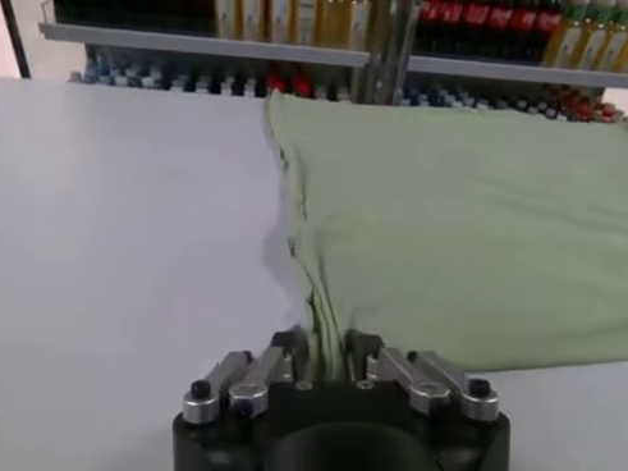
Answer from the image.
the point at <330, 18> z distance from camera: 1.154 m
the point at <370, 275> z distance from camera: 0.289 m
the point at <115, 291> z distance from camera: 0.256 m
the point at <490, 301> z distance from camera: 0.283 m
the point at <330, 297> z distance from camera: 0.267 m
